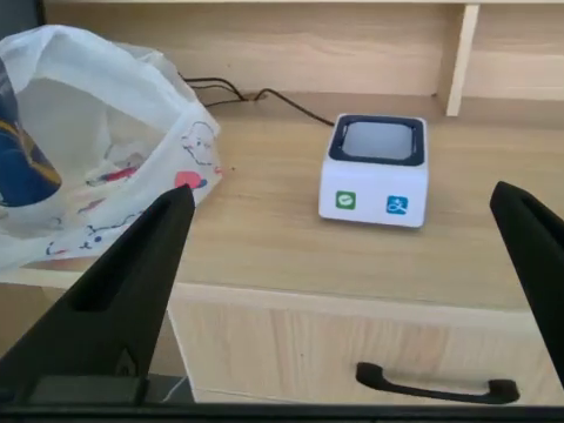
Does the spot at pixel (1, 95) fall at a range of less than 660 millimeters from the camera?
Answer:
yes
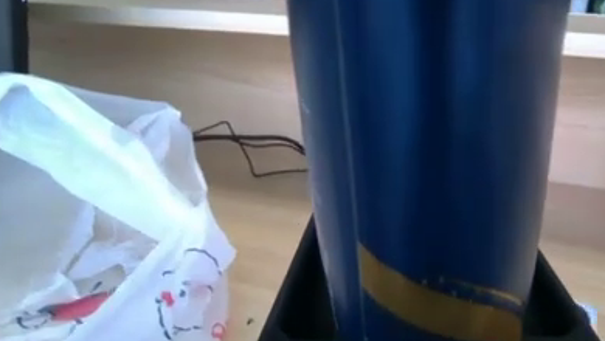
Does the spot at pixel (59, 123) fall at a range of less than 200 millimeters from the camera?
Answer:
no
